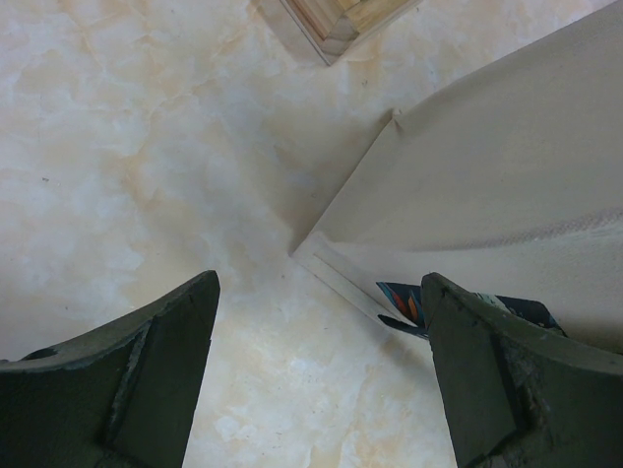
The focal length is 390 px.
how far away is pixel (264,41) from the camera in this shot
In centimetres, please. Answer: 27.8 centimetres.
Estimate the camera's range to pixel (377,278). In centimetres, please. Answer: 25.1 centimetres.
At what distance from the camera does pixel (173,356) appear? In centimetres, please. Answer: 10.6 centimetres.
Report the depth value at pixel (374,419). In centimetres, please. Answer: 29.6 centimetres.
